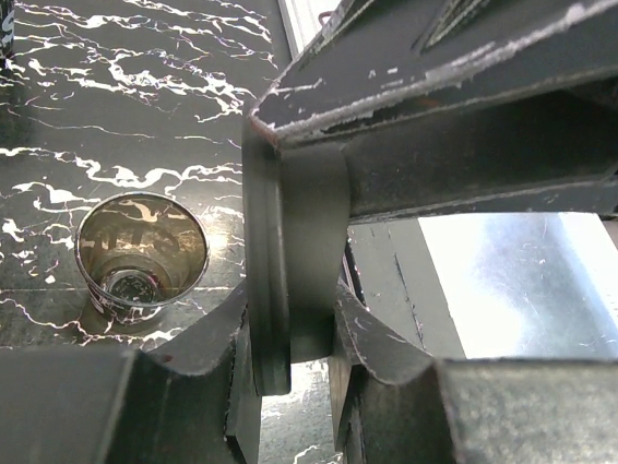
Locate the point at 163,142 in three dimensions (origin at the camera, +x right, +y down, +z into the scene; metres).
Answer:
(-0.156, -0.096, 0.453)

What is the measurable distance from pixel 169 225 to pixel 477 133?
0.886ft

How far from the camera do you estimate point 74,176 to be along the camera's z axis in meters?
0.391

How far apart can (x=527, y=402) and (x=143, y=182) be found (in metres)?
0.433

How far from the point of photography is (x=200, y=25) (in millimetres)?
571

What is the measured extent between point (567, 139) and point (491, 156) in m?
0.016

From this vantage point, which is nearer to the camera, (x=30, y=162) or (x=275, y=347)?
(x=275, y=347)

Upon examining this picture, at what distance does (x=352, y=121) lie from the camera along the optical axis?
80mm

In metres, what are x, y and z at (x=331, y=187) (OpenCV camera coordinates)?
(0.005, -0.011, 0.102)

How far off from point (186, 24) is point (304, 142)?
0.563m

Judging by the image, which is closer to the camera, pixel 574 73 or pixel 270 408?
pixel 574 73

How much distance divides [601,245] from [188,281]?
29.40 inches

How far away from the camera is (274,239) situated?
9.0 centimetres

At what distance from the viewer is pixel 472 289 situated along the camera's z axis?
551mm

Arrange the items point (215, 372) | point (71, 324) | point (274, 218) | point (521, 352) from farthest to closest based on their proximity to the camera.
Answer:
point (521, 352)
point (71, 324)
point (274, 218)
point (215, 372)

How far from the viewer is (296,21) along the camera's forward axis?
67.7 centimetres

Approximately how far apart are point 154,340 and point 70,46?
1.113 ft

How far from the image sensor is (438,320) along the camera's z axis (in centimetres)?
49.8

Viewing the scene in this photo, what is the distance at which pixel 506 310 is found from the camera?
1.838 feet

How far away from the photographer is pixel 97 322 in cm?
34.2

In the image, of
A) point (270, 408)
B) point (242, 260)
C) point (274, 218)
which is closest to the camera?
point (274, 218)

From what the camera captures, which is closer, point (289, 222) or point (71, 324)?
point (289, 222)

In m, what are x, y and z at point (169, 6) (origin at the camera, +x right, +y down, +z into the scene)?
(-0.187, -0.303, 0.563)
